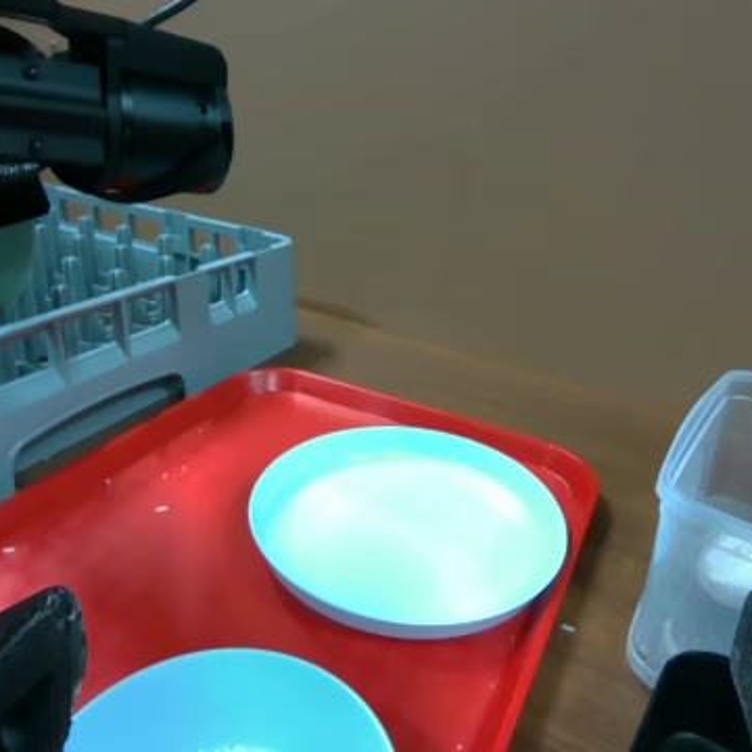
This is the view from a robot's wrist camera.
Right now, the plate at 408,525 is 322 mm from the gripper tips.
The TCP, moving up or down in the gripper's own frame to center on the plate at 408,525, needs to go 183 mm down.
